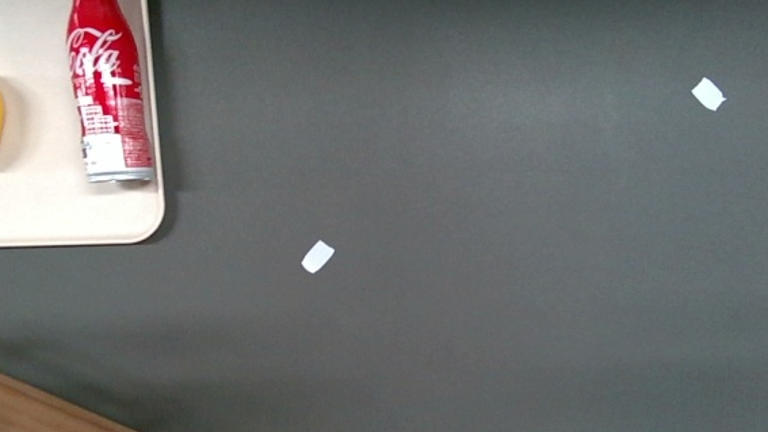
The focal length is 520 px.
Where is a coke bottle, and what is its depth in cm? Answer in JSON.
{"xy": [103, 64], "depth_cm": 40.4}
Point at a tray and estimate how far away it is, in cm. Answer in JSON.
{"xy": [42, 211], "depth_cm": 46.8}
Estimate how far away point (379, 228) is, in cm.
47.2
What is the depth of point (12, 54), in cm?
44.9
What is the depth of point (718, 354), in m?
0.493
